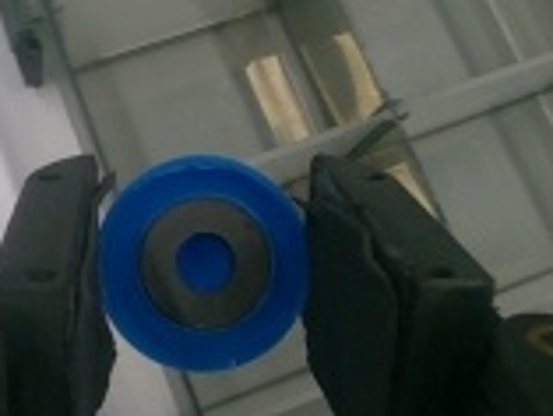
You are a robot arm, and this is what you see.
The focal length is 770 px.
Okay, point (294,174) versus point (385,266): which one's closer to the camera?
Point (385,266)
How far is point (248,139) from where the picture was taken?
20.8 cm
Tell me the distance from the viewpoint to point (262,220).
9.3 cm
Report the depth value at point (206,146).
20.5 cm
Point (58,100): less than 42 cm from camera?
Yes
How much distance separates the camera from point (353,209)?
8.5 cm
